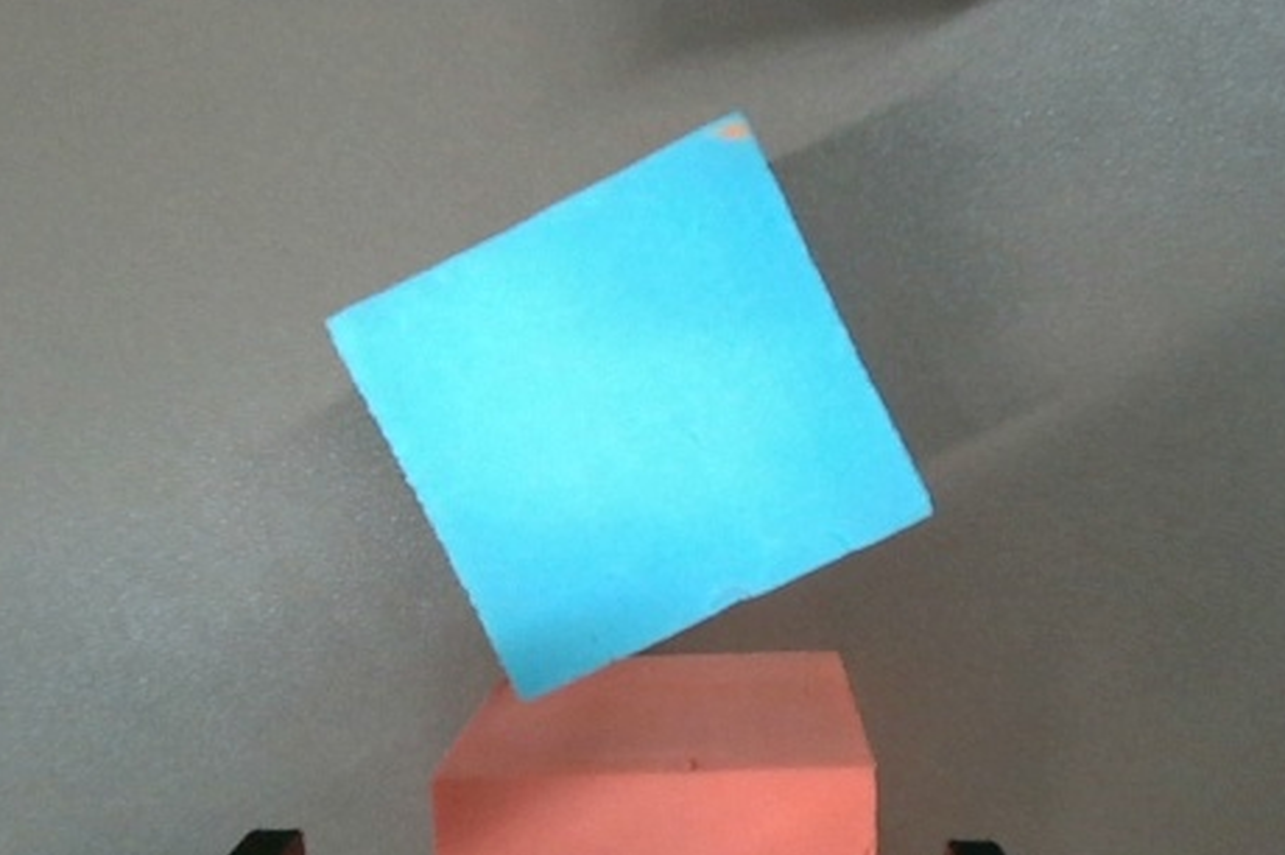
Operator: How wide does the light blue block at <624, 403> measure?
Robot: 59 millimetres
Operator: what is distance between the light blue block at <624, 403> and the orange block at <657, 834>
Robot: 57 millimetres
